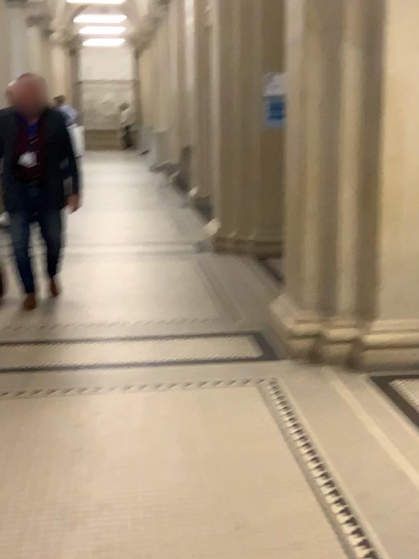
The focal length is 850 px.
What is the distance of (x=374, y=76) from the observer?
464 centimetres

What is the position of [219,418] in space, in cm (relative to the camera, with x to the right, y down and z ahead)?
(5, 66, 401)

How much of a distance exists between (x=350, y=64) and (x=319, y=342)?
1578 mm

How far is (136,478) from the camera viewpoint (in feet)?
11.1

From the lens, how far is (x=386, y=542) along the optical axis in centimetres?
284

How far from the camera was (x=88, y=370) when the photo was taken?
473 centimetres

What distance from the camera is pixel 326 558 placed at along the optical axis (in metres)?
2.75

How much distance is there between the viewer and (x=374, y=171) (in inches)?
187

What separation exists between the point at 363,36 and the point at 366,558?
115 inches

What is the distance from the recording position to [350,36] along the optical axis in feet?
15.2

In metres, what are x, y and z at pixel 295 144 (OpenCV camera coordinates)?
(0.50, -0.79, 4.93)

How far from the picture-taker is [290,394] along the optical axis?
4.33 meters

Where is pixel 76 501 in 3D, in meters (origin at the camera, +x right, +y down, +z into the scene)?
(-0.50, 0.84, 3.20)

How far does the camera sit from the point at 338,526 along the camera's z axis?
9.72ft
